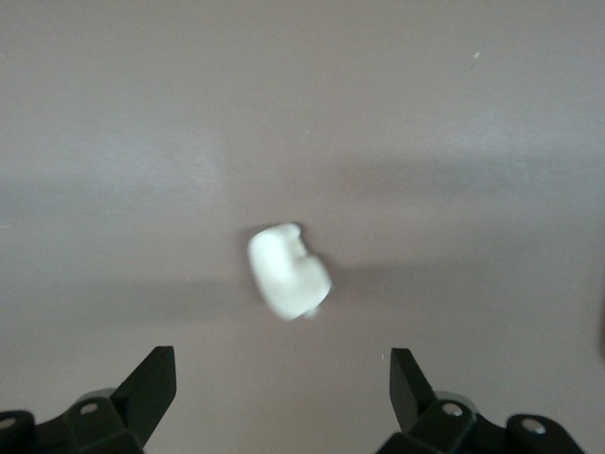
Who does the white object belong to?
I can't tell from the photo who owns it.
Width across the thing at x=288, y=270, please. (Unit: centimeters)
Roughly 5.2 centimetres.
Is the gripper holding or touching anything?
No, it isn't holding or touching any object.
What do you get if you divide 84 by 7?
Dividing 84 by 7 gives 12.
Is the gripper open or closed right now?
It's open.
